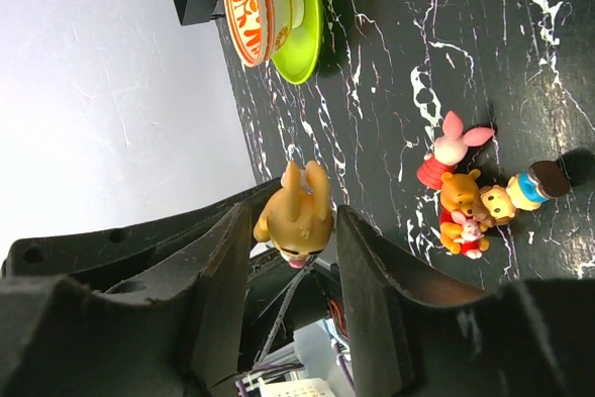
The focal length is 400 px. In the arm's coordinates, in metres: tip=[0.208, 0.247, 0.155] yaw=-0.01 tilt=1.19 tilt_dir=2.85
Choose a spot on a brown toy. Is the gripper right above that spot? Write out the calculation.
Brown toy: pixel (297, 219)
Going straight down, the gripper lands at: (557, 136)
Offset right in the image: about 0.015 m (as if seen from straight overhead; perspective puts the point's pixel left of the landing spot)
Offset up in the image: about 0.010 m (as if seen from straight overhead; perspective puts the point's pixel below the landing spot)
Image right, in the arm's axes = (cos(yaw), sin(yaw)) = (cos(-0.01), sin(-0.01)) = (1.000, -0.010)
Image up, in the arm's axes = (-sin(yaw), cos(yaw)) = (0.010, 1.000)
Move = offset right * image right + offset up * image up = 0.015 * (1.000, -0.010) + 0.010 * (0.010, 1.000) = (0.015, 0.010) m
Target = tip + move = (0.208, 0.247) + (0.015, 0.010) = (0.223, 0.257) m
Length of the move = sqrt(0.015^2 + 0.010^2) = 0.018 m
Lined up (within 0.02 m)? 0.018 < 0.02, so yes
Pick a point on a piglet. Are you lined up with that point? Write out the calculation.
Piglet: pixel (450, 146)
Going straight down, the gripper lands at: (557, 136)
Offset right in the image: about -0.047 m
Offset up in the image: about -0.030 m
Image right, in the arm's axes = (cos(yaw), sin(yaw)) = (cos(-0.01), sin(-0.01)) = (1.000, -0.010)
Image up, in the arm's axes = (-sin(yaw), cos(yaw)) = (0.010, 1.000)
Move = offset right * image right + offset up * image up = -0.047 * (1.000, -0.010) + (-0.030) * (0.010, 1.000) = (-0.047, -0.030) m
Target = tip + move = (0.208, 0.247) + (-0.047, -0.030) = (0.161, 0.217) m
Length of the move = sqrt((-0.047)^2 + (-0.030)^2) = 0.056 m
Lined up (within 0.02 m)? 0.056 >= 0.02, so no
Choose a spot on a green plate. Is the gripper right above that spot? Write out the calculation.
Green plate: pixel (295, 60)
Going straight down, the gripper lands at: (557, 136)
Offset right in the image: about -0.284 m
Offset up in the image: about -0.057 m (as if seen from straight overhead; perspective puts the point's pixel above the landing spot)
Image right, in the arm's axes = (cos(yaw), sin(yaw)) = (cos(-0.01), sin(-0.01)) = (1.000, -0.010)
Image up, in the arm's axes = (-sin(yaw), cos(yaw)) = (0.010, 1.000)
Move = offset right * image right + offset up * image up = -0.284 * (1.000, -0.010) + (-0.057) * (0.010, 1.000) = (-0.285, -0.054) m
Target = tip + move = (0.208, 0.247) + (-0.285, -0.054) = (-0.077, 0.193) m
Length of the move = sqrt((-0.285)^2 + (-0.054)^2) = 0.290 m
Lined up (within 0.02 m)? 0.290 >= 0.02, so no
